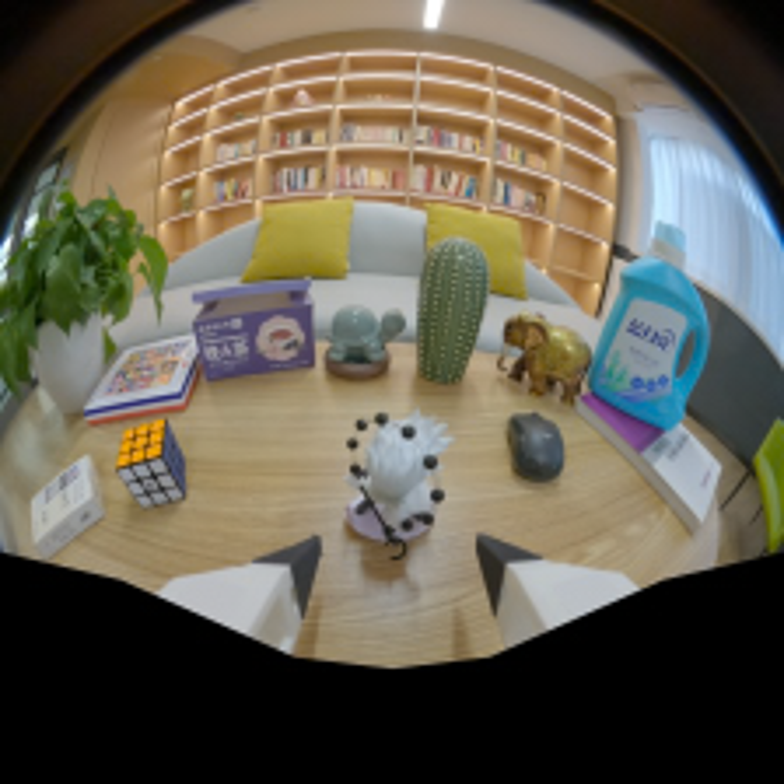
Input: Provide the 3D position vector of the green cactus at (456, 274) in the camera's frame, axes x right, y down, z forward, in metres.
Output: 0.070, -0.129, 0.309
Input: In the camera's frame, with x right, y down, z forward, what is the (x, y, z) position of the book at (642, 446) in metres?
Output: 0.301, 0.063, 0.270
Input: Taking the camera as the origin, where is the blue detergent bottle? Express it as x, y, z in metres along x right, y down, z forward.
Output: 0.312, -0.078, 0.270
